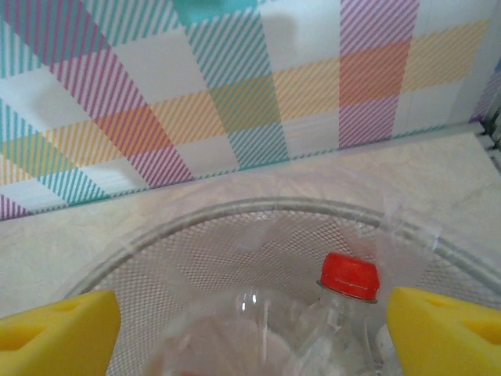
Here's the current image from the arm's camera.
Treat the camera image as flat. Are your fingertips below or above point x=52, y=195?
below
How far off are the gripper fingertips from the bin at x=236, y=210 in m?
0.08 m
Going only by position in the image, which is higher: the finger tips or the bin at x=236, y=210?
the bin at x=236, y=210
